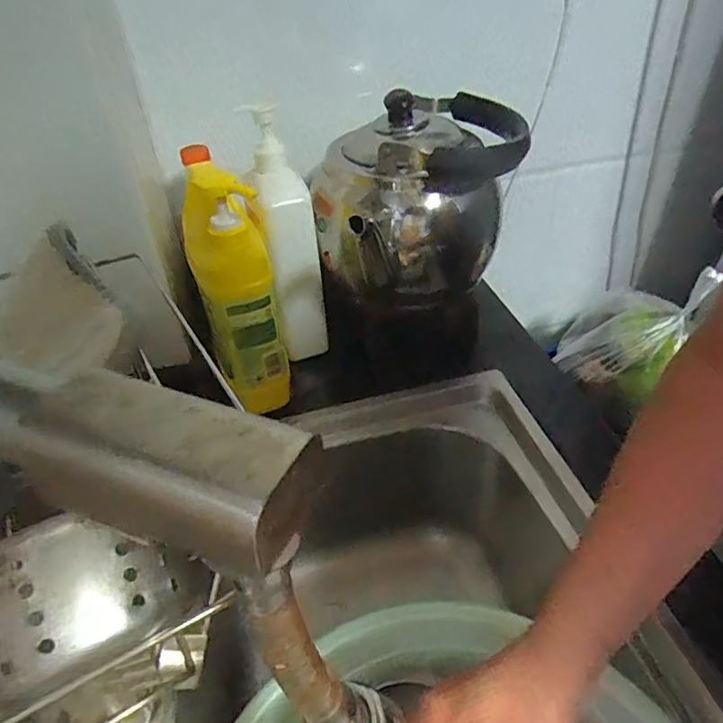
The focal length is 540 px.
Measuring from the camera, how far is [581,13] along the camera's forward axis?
65.6cm

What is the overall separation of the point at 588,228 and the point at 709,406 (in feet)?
2.075

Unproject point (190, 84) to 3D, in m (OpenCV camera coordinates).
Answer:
(-0.158, -0.256, 0.501)

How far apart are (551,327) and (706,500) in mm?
710

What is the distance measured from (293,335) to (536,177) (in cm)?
44.1

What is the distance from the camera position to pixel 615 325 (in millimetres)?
752

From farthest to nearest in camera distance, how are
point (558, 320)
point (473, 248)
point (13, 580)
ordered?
point (558, 320) > point (473, 248) > point (13, 580)

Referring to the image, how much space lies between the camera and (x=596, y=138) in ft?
2.526

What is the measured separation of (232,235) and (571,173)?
577 millimetres

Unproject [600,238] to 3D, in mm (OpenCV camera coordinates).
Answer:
(389, -200, 885)

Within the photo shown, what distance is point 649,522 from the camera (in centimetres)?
31.1

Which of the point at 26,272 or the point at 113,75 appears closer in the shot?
the point at 26,272

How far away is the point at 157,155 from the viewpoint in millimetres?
614

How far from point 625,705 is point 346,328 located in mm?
414

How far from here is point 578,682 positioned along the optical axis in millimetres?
275

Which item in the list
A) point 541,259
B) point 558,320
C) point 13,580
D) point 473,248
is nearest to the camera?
point 13,580

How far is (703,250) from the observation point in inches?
39.93

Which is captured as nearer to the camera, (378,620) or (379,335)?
(378,620)

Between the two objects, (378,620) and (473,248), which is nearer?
(378,620)

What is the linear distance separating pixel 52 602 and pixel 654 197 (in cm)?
90.3

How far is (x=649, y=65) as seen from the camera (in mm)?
712

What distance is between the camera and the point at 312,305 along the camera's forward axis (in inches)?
22.89

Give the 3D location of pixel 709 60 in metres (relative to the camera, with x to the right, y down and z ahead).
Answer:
(0.467, -0.403, 0.727)
